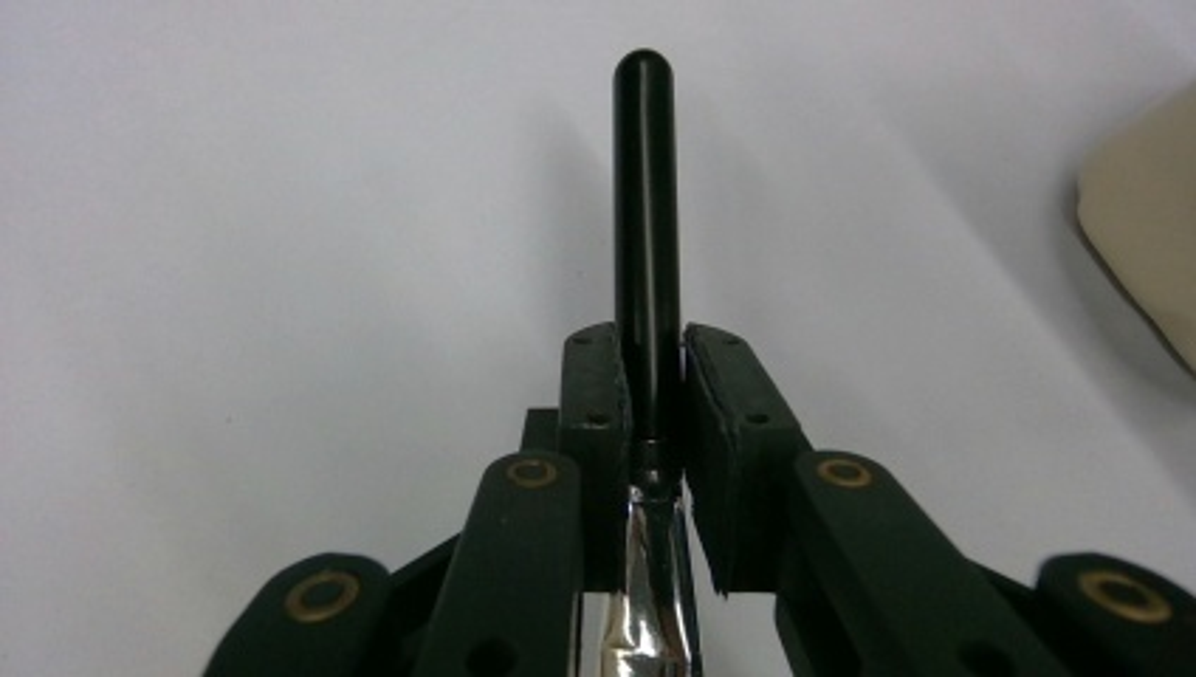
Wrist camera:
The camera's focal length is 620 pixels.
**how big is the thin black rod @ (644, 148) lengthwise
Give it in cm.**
Approximately 6.0 centimeters.

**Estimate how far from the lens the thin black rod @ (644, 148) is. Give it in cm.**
9.2 centimeters or so.

